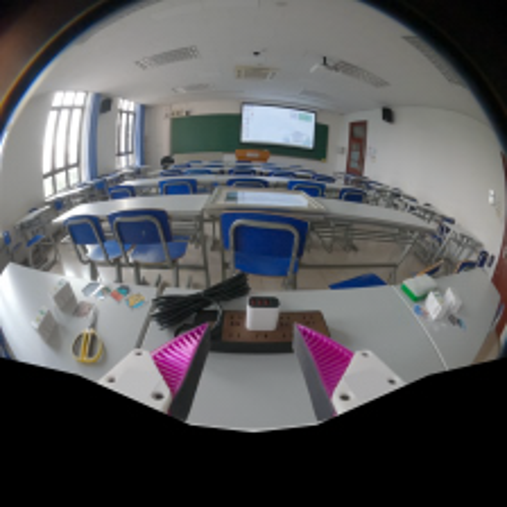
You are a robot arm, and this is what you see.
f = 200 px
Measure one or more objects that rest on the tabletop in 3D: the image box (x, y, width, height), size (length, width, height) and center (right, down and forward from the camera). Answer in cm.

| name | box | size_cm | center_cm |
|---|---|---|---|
| black cable bundle | [152, 274, 99, 54] | [19.2, 4.0, 5.5] | [-8.8, 9.4, 34.7] |

